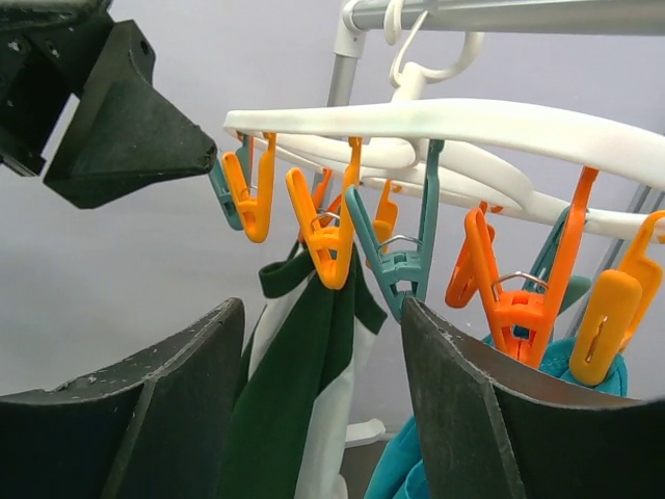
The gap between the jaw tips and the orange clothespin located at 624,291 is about 0.117 metres.
